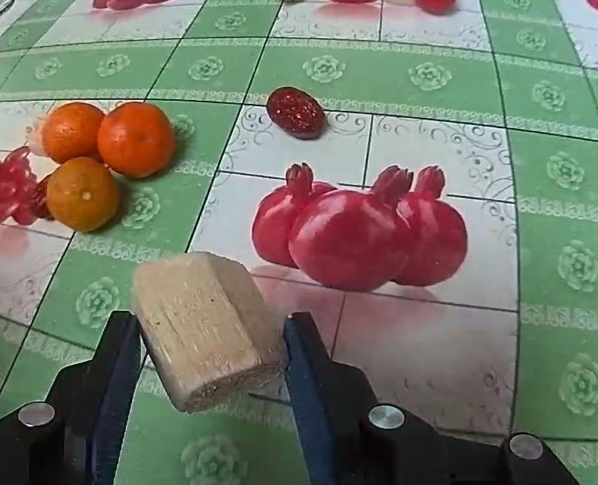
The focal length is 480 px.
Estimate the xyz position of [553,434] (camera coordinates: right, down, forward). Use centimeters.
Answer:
(9.1, 6.7, 14.1)

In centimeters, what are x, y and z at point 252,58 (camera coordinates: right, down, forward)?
(-2.5, -10.5, 26.1)

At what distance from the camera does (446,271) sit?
17.9cm

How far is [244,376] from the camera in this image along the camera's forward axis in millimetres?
102

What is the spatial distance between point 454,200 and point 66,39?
0.962 feet

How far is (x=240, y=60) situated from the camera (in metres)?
0.261

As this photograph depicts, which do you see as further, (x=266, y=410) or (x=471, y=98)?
(x=471, y=98)

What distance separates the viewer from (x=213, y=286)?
0.357ft

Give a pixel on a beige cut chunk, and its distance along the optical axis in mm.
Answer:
[205, 328], 103 mm

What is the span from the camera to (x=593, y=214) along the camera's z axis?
7.25 inches

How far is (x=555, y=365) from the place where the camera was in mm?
154

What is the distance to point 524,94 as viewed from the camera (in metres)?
0.225

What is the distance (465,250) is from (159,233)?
0.420 feet

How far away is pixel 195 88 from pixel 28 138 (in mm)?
104

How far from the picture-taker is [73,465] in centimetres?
6.5

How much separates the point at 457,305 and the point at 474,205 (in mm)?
46

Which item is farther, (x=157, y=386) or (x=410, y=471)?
(x=157, y=386)
